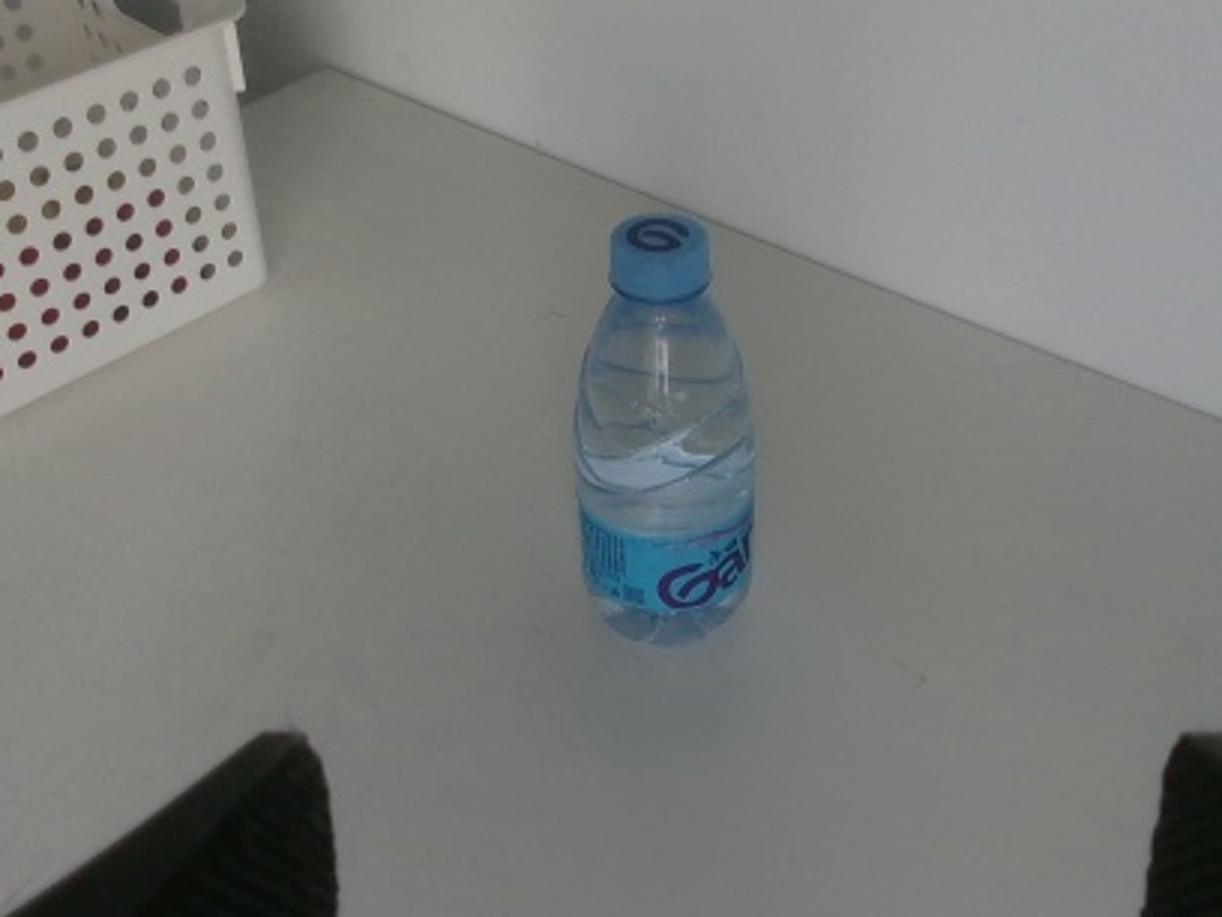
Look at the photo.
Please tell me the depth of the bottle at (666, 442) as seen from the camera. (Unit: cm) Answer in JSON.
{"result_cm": 44.0}
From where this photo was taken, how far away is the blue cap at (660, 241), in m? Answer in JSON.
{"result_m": 0.428}
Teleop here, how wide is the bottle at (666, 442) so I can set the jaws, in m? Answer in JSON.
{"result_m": 0.059}
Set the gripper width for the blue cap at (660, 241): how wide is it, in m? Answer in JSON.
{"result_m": 0.030}
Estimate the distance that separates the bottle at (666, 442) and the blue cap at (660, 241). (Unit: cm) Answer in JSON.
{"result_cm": 6.4}
